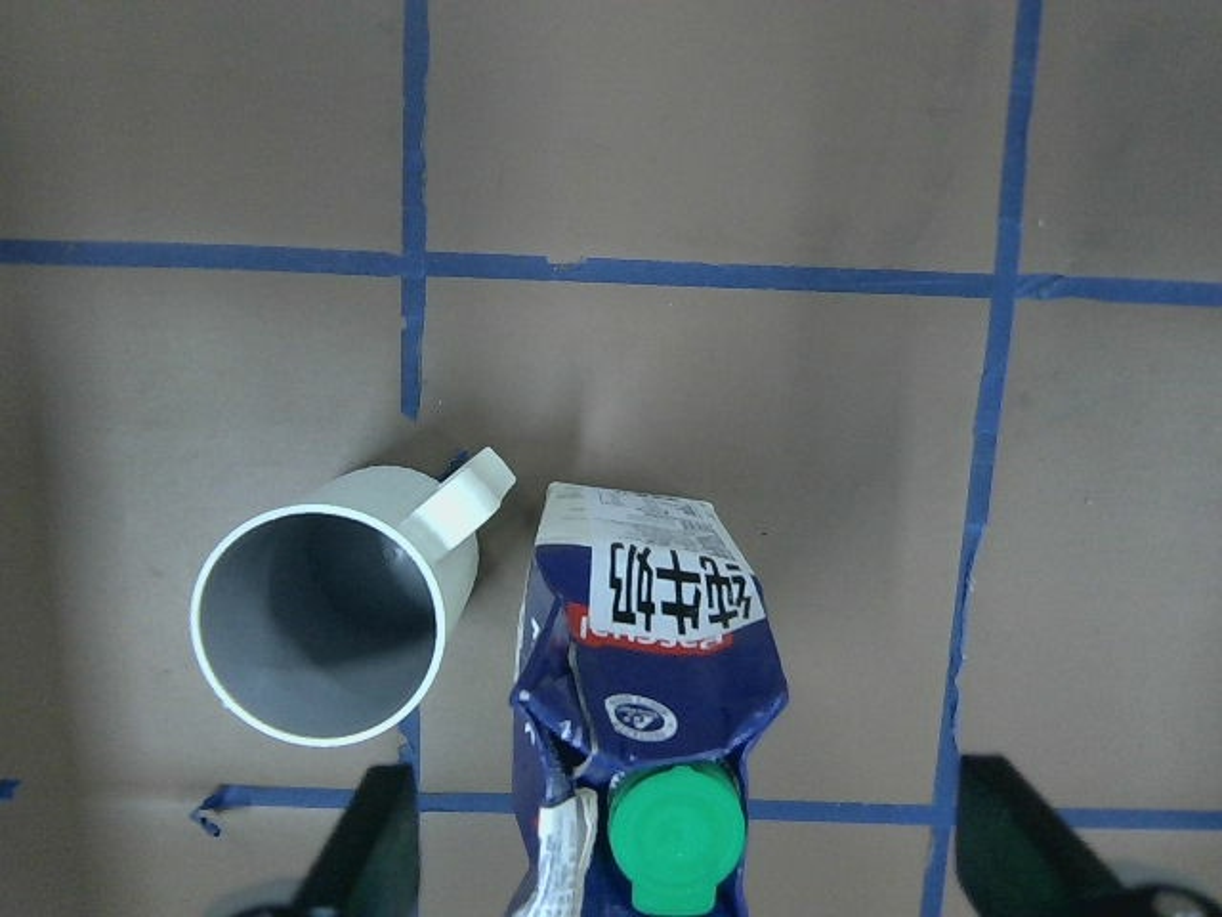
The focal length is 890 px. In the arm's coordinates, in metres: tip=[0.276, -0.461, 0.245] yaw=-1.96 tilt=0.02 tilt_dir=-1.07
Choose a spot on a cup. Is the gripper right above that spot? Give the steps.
Cup: at (329, 602)
Spot straight below the gripper: (657, 660)
Error right in the picture ~ -0.133 m
Error up in the picture ~ -0.023 m (measured in the arm's xy plane; from this camera angle, the point appears above the landing spot)
Picture right, in the arm's axes = (cos(yaw), sin(yaw)) = (cos(-1.96), sin(-1.96)) = (-0.379, -0.925)
Picture up, in the arm's axes = (-sin(yaw), cos(yaw)) = (0.925, -0.379)
Move = error right * picture right + error up * picture up = -0.133 * (-0.379, -0.925) + (-0.023) * (0.925, -0.379) = (0.029, 0.132) m
New position = tip + move = (0.276, -0.461) + (0.029, 0.132) = (0.305, -0.329) m
Distance to move = sqrt(0.029**2 + 0.132**2) = 0.135 m
Lined up (within 0.02 m)? 0.135 >= 0.02, so no
